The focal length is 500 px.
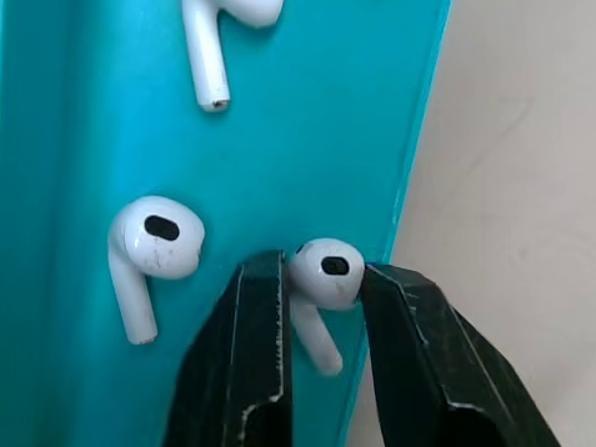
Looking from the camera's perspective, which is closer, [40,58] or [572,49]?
[40,58]

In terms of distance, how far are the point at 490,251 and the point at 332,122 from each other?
52 mm

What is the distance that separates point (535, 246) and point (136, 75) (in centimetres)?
10.0

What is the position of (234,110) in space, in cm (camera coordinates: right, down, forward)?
(-1.2, -2.2, 9.7)

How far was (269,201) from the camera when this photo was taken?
10.0 centimetres

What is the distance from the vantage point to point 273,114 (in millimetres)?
99

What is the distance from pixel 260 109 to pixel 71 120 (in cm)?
3.5

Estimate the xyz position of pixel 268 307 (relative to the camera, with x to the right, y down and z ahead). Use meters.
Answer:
(-0.005, 0.013, 0.076)

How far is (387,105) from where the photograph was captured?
0.343 ft

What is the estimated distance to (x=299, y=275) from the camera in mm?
96

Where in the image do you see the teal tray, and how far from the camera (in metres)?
[60,131], 0.082 metres

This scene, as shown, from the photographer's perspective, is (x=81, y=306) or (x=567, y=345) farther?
(x=567, y=345)

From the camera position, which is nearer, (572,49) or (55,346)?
(55,346)

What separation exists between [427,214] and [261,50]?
0.05 meters

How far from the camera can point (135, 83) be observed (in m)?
0.09

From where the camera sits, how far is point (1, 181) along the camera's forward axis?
0.214 feet

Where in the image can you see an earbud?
[325, 272]

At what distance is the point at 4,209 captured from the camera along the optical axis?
67 millimetres

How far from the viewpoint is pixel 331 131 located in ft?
0.34
